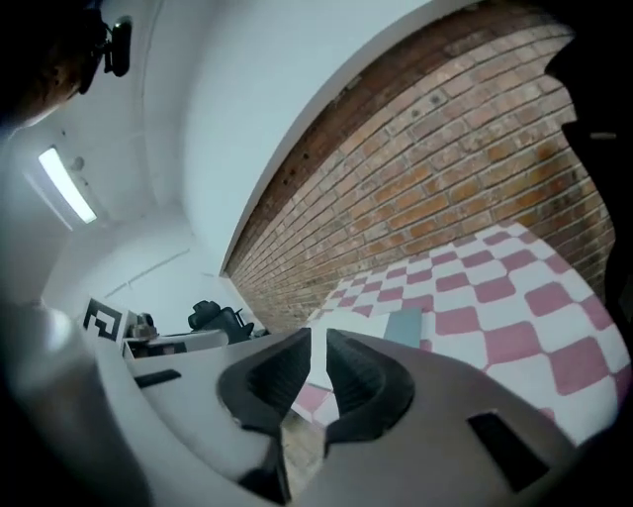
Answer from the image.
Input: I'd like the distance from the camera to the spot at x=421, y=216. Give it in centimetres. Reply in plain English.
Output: Looking through the camera, the spot at x=421, y=216 is about 46.6 cm away.
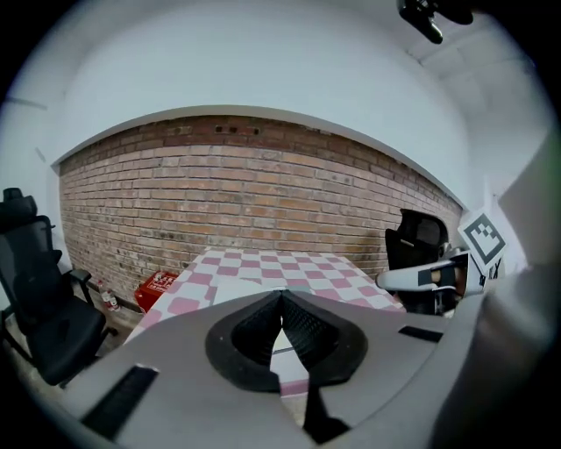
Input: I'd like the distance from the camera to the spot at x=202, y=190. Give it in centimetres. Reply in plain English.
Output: Looking through the camera, the spot at x=202, y=190 is about 60.5 cm away.
